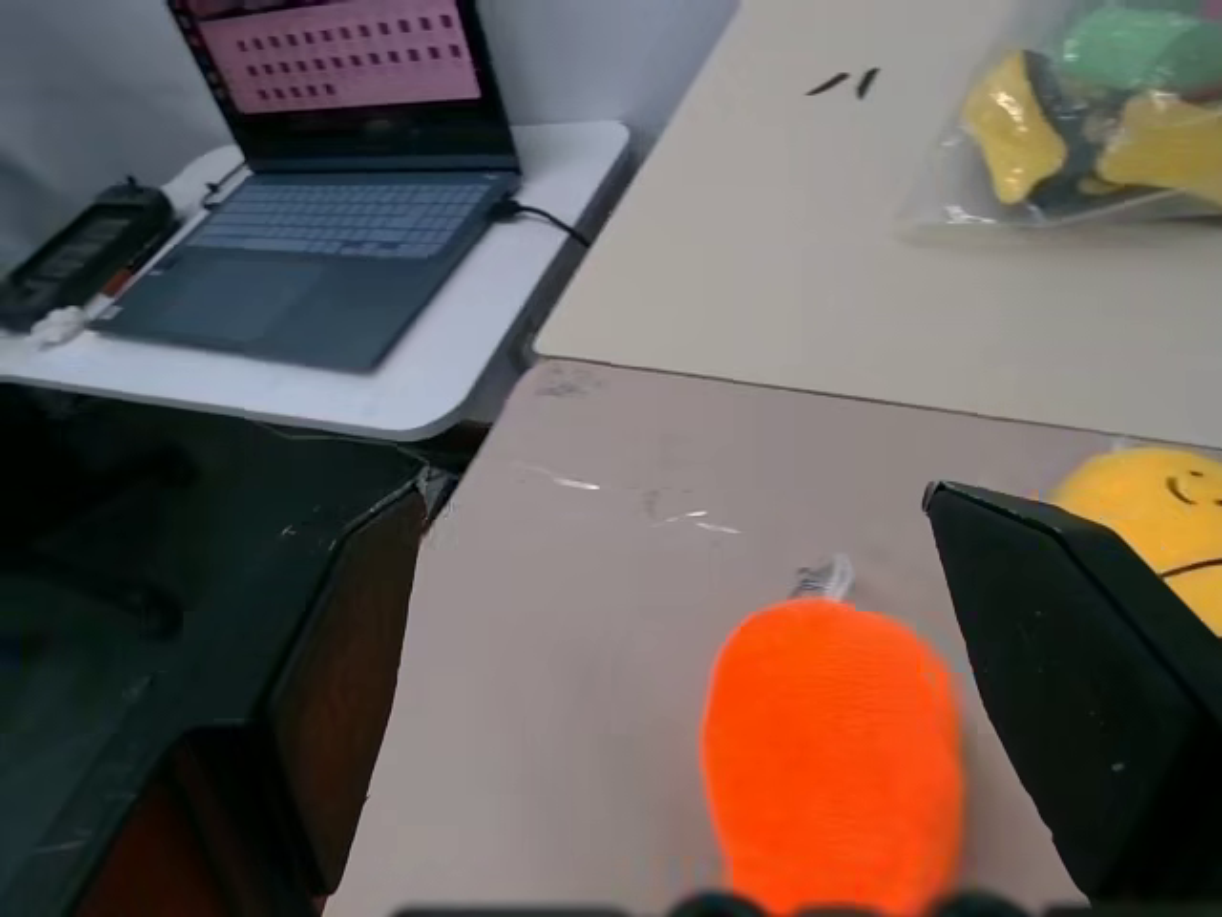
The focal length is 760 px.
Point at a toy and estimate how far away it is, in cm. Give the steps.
Pixel: (831, 780)
Edge pixels: (703, 757), (959, 757)
Span in the image = 959 − 703 = 256 px
True span ≈ 6.5 cm
Distance from the camera = focal length × true span / span in the image = 760 × 6.5 / 256 = 19.3 cm
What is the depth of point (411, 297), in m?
0.629
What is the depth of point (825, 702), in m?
0.198
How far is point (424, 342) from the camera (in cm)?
59.7
